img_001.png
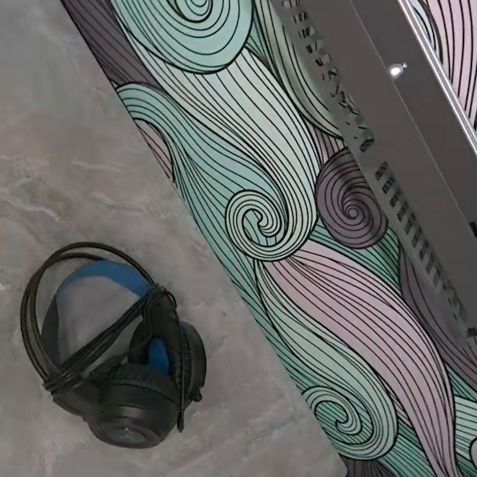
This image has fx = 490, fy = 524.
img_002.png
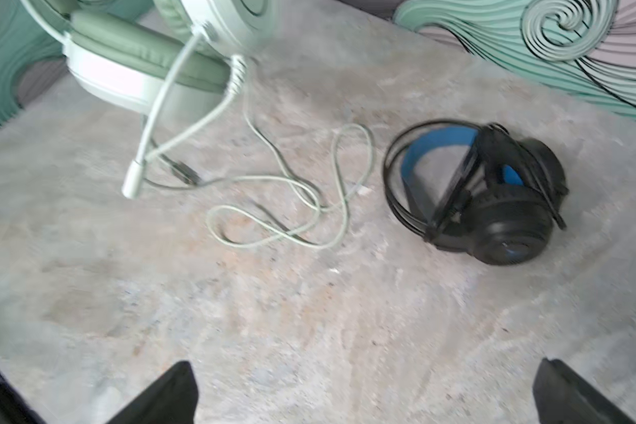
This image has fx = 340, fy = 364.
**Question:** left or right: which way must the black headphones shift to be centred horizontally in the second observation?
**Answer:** Left.

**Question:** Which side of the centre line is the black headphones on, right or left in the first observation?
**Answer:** Left.

